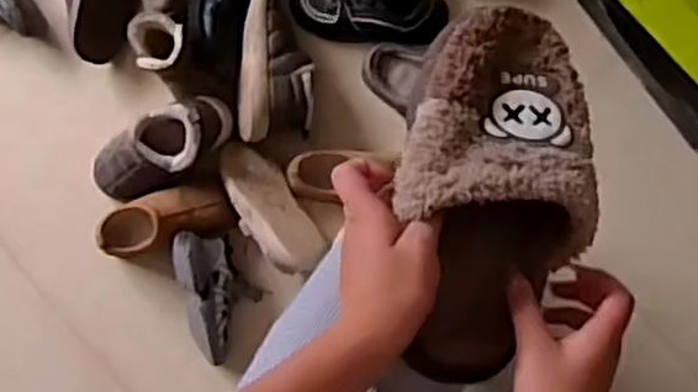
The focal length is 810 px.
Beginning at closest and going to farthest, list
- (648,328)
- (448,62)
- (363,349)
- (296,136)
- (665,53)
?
1. (363,349)
2. (448,62)
3. (665,53)
4. (296,136)
5. (648,328)

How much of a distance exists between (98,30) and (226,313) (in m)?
0.56

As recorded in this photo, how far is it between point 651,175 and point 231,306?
33.58 inches

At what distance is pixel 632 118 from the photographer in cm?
158.6

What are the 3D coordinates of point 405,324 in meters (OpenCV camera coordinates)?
(0.034, 0.078, 0.491)

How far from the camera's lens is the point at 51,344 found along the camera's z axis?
5.866 feet

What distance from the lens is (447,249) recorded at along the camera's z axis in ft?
1.87

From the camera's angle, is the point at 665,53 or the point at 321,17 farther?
the point at 321,17

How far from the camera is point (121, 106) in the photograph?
5.100 feet

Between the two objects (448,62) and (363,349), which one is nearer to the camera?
(363,349)

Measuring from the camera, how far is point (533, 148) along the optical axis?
1.734 feet

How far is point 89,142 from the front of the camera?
5.174 feet

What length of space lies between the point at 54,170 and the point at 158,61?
14.67 inches

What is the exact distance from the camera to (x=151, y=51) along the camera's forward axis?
1.40 metres

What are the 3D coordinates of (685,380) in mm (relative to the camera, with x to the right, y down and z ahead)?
(674, 370, 1633)

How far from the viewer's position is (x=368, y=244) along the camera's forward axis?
504mm

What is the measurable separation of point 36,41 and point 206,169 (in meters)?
0.43

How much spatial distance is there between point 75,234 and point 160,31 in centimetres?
46.3

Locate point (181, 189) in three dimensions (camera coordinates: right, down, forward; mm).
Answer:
(-288, -12, 1396)

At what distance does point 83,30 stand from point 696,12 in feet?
3.38

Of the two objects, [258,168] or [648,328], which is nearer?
[258,168]

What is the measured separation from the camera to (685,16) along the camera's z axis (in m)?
1.21

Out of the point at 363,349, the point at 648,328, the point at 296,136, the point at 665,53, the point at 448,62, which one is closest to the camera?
the point at 363,349
